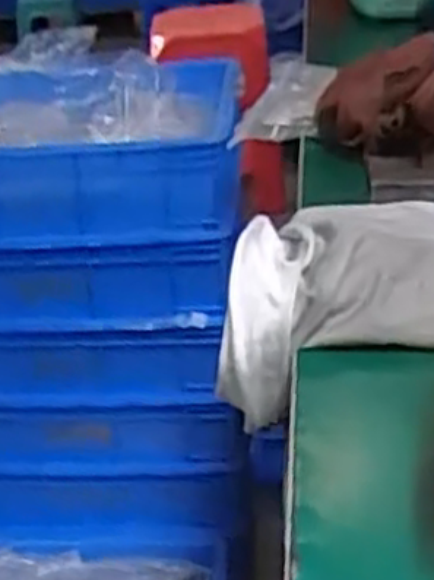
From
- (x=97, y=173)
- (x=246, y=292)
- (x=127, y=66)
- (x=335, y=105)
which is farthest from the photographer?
(x=127, y=66)

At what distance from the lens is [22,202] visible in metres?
1.007

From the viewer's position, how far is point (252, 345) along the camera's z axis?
0.601m

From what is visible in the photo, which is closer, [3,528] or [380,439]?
[380,439]

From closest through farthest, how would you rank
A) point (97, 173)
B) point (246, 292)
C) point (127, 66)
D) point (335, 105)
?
point (246, 292), point (335, 105), point (97, 173), point (127, 66)

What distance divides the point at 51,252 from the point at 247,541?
61.5 cm

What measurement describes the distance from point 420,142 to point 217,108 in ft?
1.082

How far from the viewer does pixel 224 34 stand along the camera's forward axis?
2.165 metres

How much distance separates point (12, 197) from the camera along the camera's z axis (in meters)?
1.005

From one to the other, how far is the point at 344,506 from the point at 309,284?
0.141 metres

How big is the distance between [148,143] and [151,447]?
35.7 cm

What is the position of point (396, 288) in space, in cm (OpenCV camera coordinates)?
(10.3, 0.0, 59.7)

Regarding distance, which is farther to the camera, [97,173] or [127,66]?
[127,66]

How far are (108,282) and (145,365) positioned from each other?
0.108m

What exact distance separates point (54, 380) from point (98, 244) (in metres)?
0.182

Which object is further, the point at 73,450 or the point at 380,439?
the point at 73,450

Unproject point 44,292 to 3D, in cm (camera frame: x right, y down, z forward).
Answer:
(-18.0, 0.3, 105.6)

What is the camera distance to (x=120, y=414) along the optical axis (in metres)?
1.127

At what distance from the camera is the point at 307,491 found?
2.050 ft

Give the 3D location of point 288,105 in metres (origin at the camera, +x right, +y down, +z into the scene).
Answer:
(0.062, -0.160, 0.937)

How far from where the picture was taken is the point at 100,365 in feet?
3.610

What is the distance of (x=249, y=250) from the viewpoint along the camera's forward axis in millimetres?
611

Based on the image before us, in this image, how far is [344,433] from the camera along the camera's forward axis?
604mm
